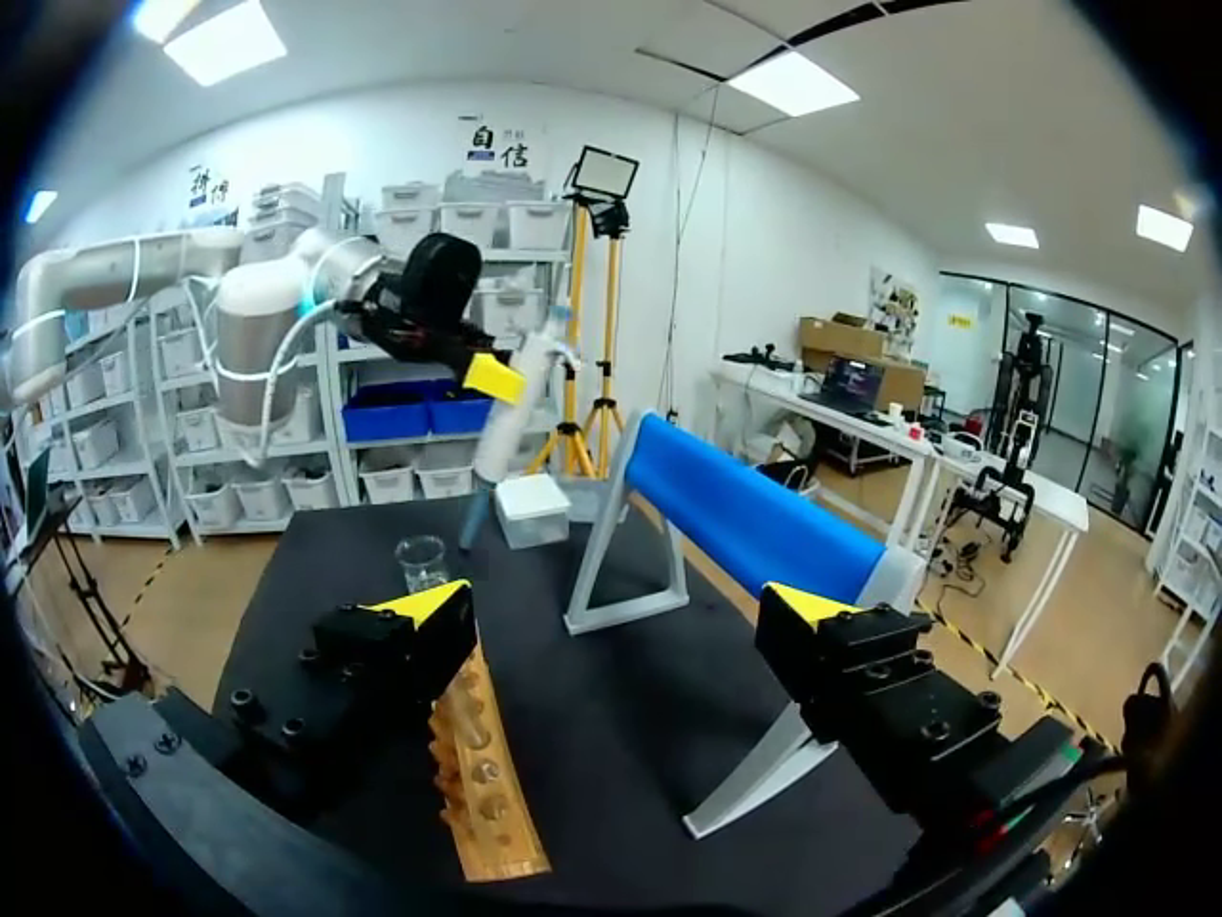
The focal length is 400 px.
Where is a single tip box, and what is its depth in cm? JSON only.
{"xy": [529, 509], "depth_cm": 60.5}
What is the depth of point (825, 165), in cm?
247.7
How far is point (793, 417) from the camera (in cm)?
307.6
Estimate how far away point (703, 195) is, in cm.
240.0
